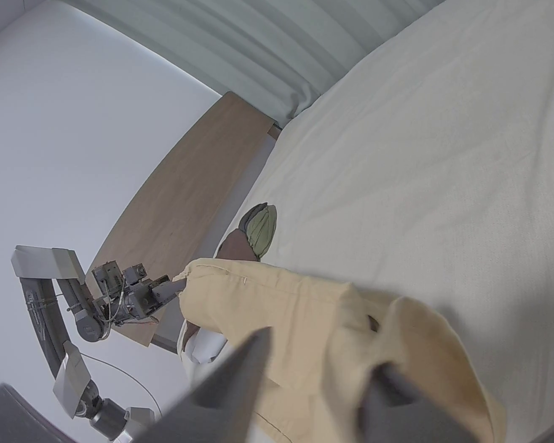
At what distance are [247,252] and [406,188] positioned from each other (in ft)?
1.431

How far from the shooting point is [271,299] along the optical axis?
0.212 metres

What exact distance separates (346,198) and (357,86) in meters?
0.583

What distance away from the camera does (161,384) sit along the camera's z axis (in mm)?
813

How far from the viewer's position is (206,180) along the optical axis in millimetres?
1147

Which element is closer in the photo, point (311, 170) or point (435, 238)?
point (435, 238)

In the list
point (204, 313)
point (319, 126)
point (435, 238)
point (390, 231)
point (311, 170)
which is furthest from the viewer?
point (319, 126)

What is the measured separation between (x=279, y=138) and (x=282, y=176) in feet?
2.100

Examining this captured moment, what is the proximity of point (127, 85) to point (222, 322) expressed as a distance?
1.552 m

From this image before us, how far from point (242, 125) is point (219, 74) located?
1.202ft

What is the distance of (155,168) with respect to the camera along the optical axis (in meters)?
1.105

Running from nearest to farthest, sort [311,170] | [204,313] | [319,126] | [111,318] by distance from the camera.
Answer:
[204,313]
[111,318]
[311,170]
[319,126]

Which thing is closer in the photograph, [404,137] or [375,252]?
[375,252]

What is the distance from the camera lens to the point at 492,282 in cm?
11.7

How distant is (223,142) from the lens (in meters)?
1.239

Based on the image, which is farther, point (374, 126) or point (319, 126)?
point (319, 126)

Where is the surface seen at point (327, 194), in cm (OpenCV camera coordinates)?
(10.3, -5.5, 43.5)

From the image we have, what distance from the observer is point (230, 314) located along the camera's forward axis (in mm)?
244

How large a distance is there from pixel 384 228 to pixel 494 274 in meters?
0.145

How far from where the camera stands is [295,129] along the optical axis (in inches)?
42.01

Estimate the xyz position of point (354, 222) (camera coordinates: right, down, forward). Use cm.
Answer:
(11.6, 0.2, 31.3)

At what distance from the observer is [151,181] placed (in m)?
1.023

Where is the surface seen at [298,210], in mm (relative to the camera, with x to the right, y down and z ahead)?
(50, -25, 516)
